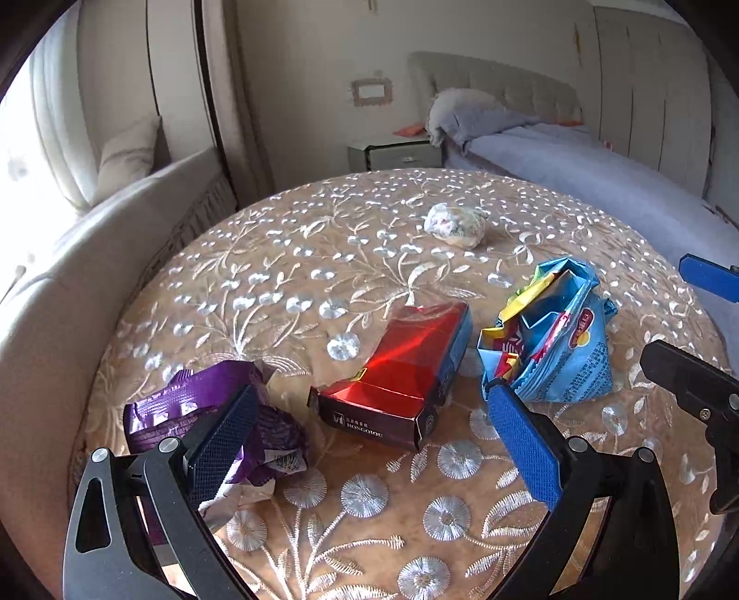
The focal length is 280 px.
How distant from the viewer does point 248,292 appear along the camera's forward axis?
10.15 inches

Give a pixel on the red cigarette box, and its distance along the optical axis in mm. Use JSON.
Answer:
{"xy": [397, 369], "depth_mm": 131}

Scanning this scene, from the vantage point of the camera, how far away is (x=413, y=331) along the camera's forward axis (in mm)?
150

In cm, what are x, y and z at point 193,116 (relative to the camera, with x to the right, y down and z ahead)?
(-81.3, -88.6, 88.5)

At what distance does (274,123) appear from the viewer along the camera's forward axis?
53.67 inches

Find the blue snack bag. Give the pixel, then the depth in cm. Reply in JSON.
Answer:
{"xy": [554, 342], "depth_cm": 10.5}

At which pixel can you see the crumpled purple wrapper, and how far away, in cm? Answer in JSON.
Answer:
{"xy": [185, 406], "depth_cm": 9.8}

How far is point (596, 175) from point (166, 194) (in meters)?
1.31

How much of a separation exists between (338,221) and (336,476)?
0.30m

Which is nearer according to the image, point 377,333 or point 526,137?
point 377,333

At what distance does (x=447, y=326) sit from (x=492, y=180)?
17.21 inches

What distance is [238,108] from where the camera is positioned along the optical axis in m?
0.93

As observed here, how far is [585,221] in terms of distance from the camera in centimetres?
32.0

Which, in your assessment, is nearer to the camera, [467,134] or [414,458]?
[414,458]

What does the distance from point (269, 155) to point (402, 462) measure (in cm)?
180.6

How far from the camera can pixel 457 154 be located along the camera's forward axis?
134.4 cm

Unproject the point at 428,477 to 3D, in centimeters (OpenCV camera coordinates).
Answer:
(2.9, 8.6, 12.5)

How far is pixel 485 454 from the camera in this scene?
129mm

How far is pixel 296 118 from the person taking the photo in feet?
4.56

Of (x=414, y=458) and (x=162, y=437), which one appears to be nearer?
(x=162, y=437)
